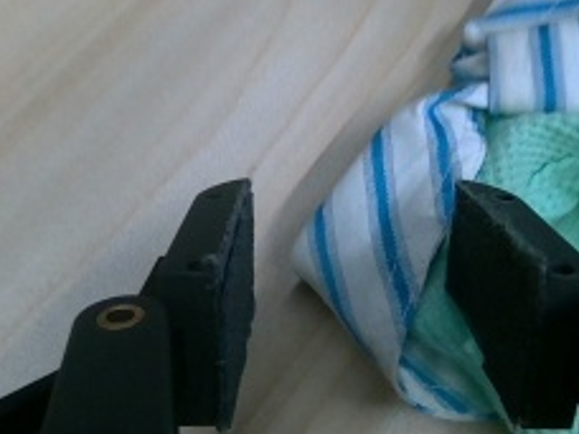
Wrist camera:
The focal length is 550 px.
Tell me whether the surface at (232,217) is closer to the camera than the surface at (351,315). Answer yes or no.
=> Yes
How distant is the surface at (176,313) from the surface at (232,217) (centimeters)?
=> 2.0 centimeters
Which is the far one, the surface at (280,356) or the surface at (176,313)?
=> The surface at (280,356)
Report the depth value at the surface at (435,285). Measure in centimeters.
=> 10.4 centimeters
